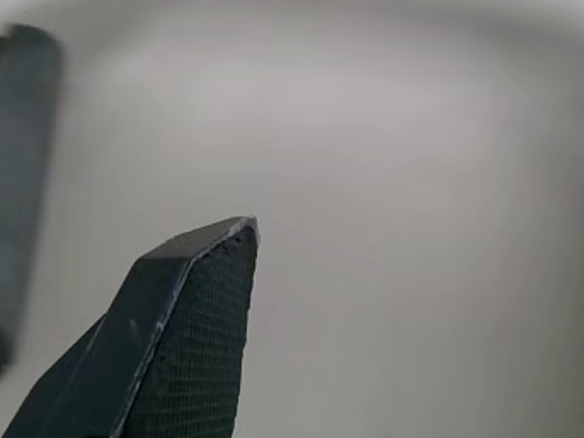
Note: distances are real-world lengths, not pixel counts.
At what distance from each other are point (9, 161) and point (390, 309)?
0.14 m

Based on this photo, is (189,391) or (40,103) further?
(40,103)

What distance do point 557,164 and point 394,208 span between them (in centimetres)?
6.9

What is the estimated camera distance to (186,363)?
74 mm

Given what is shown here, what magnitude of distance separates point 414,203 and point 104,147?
12.4 centimetres

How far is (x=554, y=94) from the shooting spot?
279 millimetres

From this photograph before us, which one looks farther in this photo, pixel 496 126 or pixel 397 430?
pixel 496 126

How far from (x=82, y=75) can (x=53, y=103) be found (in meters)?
0.04

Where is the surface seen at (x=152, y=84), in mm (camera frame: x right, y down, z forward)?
(-60, -60, 301)

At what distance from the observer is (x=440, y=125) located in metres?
0.27

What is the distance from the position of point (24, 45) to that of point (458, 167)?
0.583ft

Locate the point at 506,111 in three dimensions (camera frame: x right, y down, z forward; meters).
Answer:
(0.090, -0.045, 0.272)

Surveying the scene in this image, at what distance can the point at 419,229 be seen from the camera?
228 millimetres

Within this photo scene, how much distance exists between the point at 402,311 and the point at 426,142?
0.271ft

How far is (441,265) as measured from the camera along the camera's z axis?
21.6 cm

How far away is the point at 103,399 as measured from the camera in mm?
64

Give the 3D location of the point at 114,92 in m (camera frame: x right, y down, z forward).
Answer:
(-0.076, -0.055, 0.299)

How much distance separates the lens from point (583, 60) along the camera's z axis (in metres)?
0.30

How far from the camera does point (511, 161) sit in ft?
0.82

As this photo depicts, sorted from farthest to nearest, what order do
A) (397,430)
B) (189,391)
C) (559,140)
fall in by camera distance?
(559,140) → (397,430) → (189,391)

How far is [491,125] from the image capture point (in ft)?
0.87

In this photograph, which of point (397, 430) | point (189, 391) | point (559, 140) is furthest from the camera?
point (559, 140)

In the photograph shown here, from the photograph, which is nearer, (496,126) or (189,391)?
(189,391)
